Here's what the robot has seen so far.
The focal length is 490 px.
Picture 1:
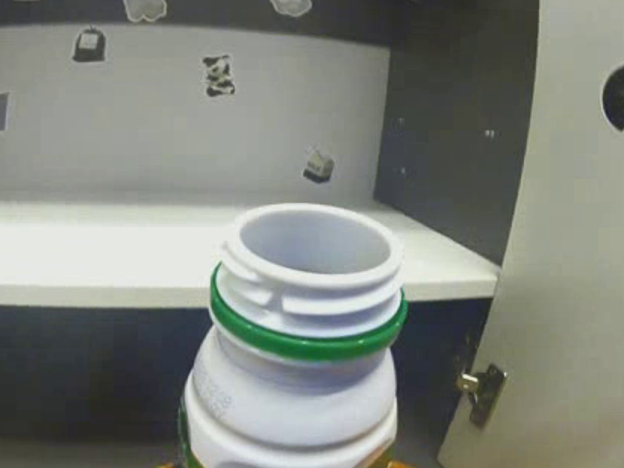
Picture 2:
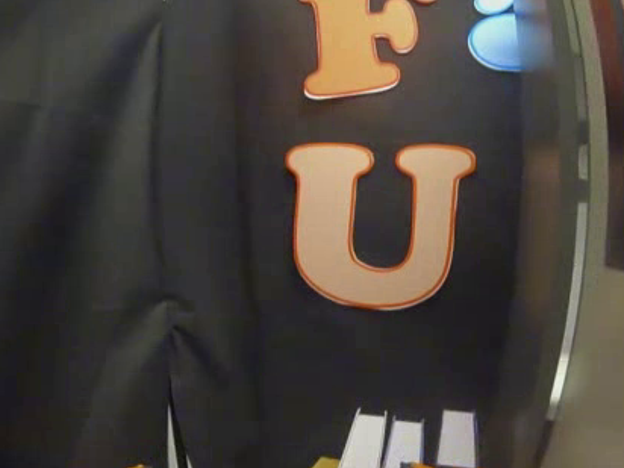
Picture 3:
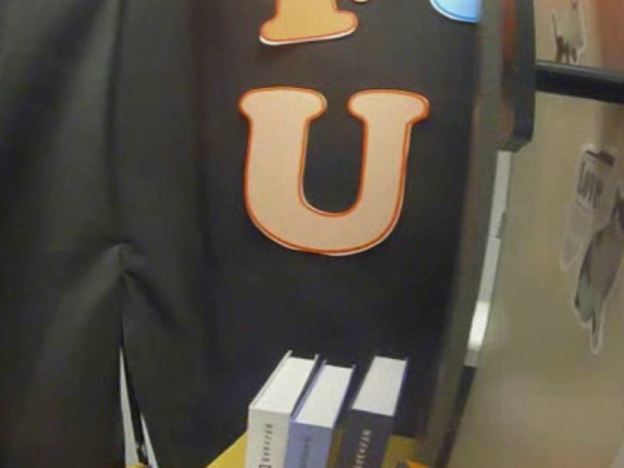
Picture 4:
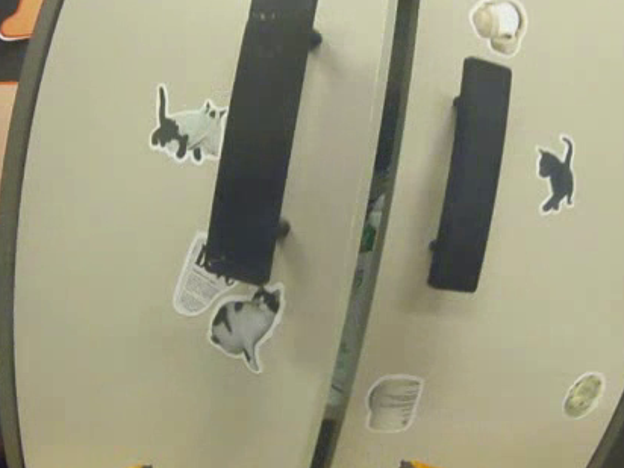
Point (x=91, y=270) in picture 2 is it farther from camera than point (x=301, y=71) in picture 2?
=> No.
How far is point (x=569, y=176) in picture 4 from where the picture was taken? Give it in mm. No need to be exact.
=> 280 mm.
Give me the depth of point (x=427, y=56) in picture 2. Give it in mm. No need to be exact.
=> 822 mm.
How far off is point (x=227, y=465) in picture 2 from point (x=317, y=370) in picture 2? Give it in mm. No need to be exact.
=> 325 mm.
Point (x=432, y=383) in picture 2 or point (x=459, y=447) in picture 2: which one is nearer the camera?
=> Point (x=459, y=447) in picture 2.
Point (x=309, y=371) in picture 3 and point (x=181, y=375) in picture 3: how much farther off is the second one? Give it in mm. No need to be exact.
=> 455 mm.
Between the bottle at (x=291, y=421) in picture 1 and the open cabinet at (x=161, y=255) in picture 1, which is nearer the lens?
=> The bottle.
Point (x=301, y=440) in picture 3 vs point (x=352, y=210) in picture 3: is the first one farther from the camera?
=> No.
